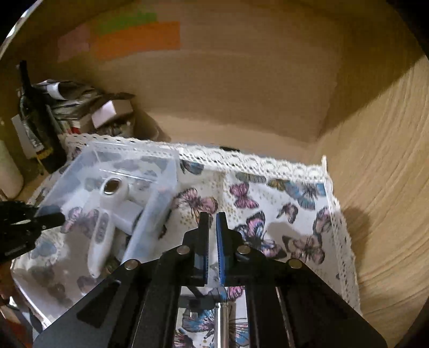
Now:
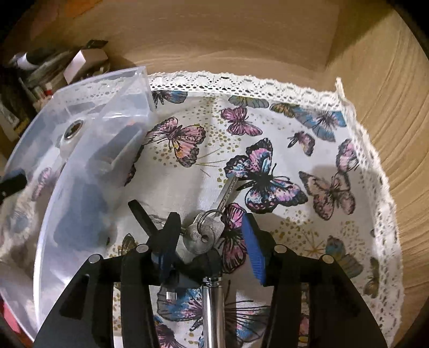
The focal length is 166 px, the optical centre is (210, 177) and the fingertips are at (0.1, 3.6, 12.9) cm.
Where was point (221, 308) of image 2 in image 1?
[226, 321]
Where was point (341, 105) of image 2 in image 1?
[324, 178]
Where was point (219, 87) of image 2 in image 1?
[229, 163]
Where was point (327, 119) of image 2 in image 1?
[311, 191]
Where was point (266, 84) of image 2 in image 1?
[265, 162]
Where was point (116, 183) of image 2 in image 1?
[153, 238]
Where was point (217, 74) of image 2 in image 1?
[228, 151]
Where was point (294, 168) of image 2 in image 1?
[279, 233]
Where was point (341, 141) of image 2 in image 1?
[319, 209]
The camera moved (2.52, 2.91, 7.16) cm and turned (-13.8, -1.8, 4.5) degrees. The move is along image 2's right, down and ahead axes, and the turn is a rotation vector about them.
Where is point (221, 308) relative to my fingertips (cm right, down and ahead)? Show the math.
Match in image 1: (226, 321)
Lens distortion: too large to triangulate
Estimated depth ≈ 8.8 cm
Right of the camera ≈ 0.7 cm
Down from the camera ≈ 9.0 cm
Offset = (right, down, depth) − fingertips = (0.7, 9.0, 8.8) − (0.1, 3.6, 12.9) = (0.6, 5.4, -4.1) cm
Between the fingers? no
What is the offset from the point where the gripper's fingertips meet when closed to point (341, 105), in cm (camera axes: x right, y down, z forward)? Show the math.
Match in image 1: (324, 178)
Lens distortion: too large to triangulate
Estimated depth ≈ 16.7 cm
Right of the camera ≈ 19.0 cm
Down from the camera ≈ -10.4 cm
Offset = (right, down, depth) − fingertips = (19.0, -10.4, 16.7) − (0.1, 3.6, 12.9) = (18.9, -14.0, 3.8) cm
Between the fingers? no
